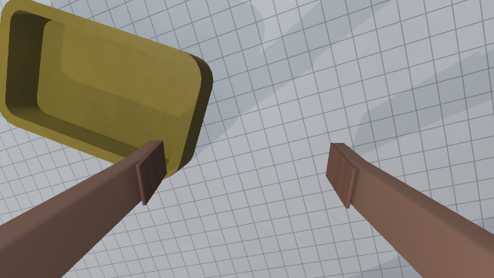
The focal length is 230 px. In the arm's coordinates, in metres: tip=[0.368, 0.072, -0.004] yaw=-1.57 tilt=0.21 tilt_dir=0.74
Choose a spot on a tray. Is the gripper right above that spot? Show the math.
Tray: pixel (99, 85)
Going straight down, the gripper lands at: (250, 150)
Offset right in the image ≈ -0.104 m
Offset up in the image ≈ 0.041 m
Image right, in the arm's axes = (cos(yaw), sin(yaw)) = (cos(-1.57), sin(-1.57)) = (0.001, -1.000)
Image up, in the arm's axes = (-sin(yaw), cos(yaw)) = (1.000, 0.001)
Move = offset right × image right + offset up × image up = -0.104 × (0.001, -1.000) + 0.041 × (1.000, 0.001) = (0.041, 0.104) m
Target = tip + move = (0.368, 0.072) + (0.041, 0.104) = (0.409, 0.176) m
Distance to move = √(0.041² + 0.104²) = 0.112 m
Lined up (within 0.02 m)? 0.112 ≥ 0.02, so no
